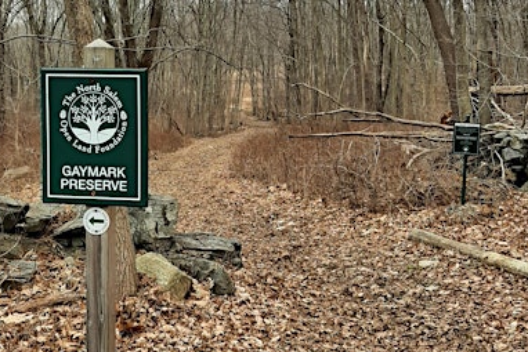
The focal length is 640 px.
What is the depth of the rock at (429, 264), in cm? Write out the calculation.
Edge pixels: (417, 264), (438, 264)
Physical size: about 26.6 cm
Size in the image = 438 - 417 = 21 px
Distance from the camera = focal length * physical size / size in the image = 640 * 26.6 / 21 = 810.7 cm
